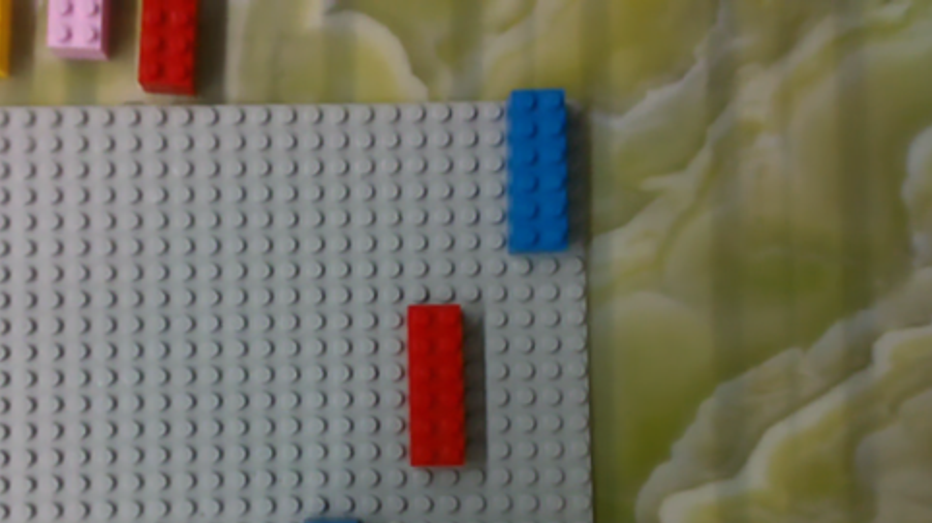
(1) For the small blue brick at (539, 105), is its width over 2.9 centimetres? Reply YES or NO.
Solution: NO
(2) What does the small red plastic Lego brick at (434, 320) measure across, in centimeters?
Solution: about 1.6 centimetres
(3) What's the overall length of the small blue brick at (539, 105), in centimeters?
Solution: about 4.7 centimetres
(4) the depth at the small blue brick at (539, 105), in centimeters?
Solution: about 25.9 centimetres
(5) how far away is the small blue brick at (539, 105) from the grey studded baseplate at (64, 308)
Answer in centimeters.
Solution: about 15.5 centimetres
(6) the depth at the grey studded baseplate, in centimeters?
Solution: about 26.6 centimetres
